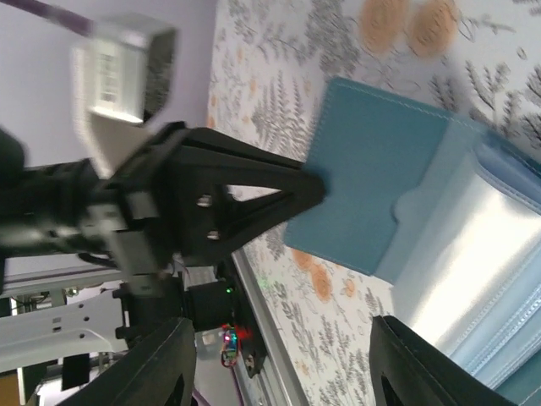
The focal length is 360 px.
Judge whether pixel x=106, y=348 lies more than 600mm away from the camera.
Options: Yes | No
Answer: No
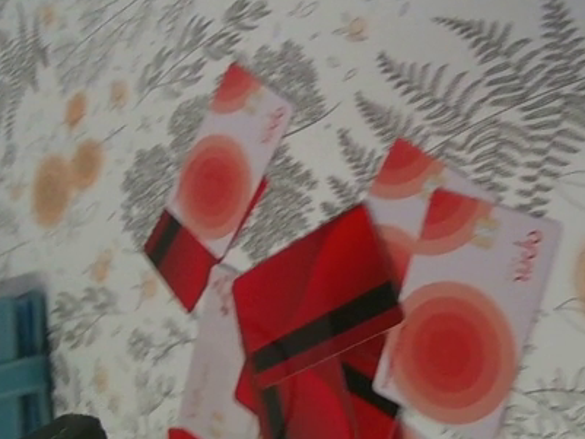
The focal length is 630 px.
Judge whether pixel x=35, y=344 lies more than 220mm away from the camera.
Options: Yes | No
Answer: Yes
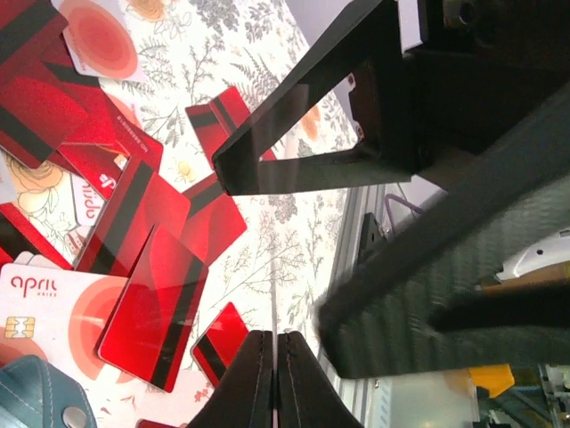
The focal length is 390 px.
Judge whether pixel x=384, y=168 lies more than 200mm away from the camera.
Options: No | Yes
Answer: No
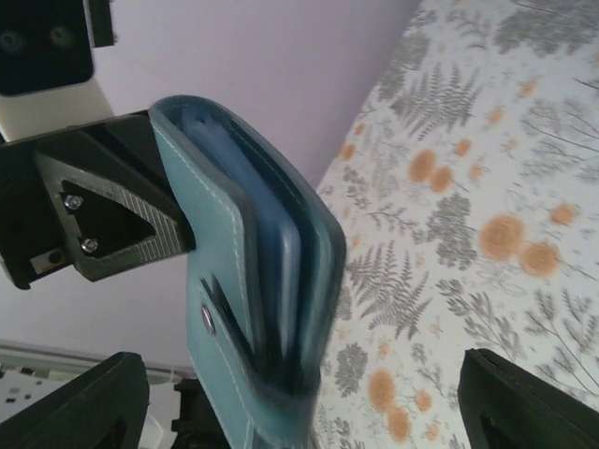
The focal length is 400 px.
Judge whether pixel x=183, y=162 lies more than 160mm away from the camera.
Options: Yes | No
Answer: No
